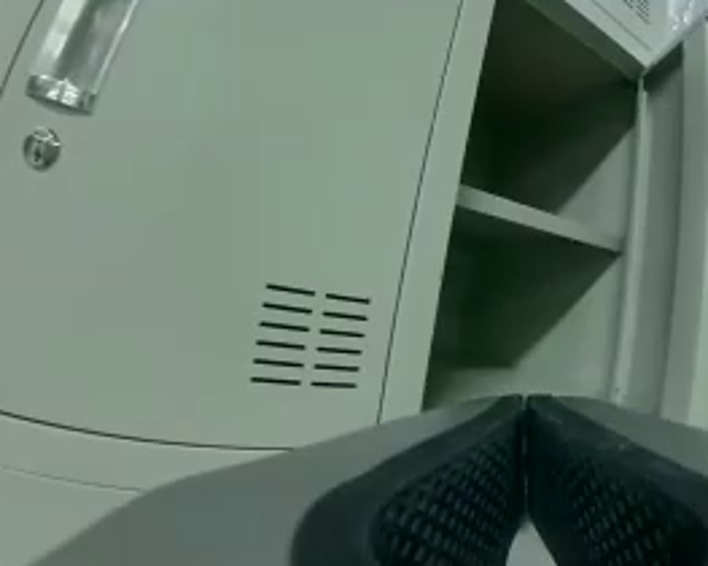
Seen from the camera, the closed door at column 195, row 190 lies at a depth of 24.4 cm.
Taking depth into account, the closed door at column 195, row 190 and pixel column 512, row 128 are 59.7 cm apart.
From the camera's viewpoint, the closer of pixel column 372, row 440 and pixel column 254, row 76 is pixel column 372, row 440.
In the real scene, pixel column 407, row 289 and pixel column 372, row 440 are separated by 20.0 cm, point to point.
Pixel column 418, row 340 appears at a camera distance of 29.7 cm.
The camera is separated from pixel column 407, row 289 by 29.1 cm.
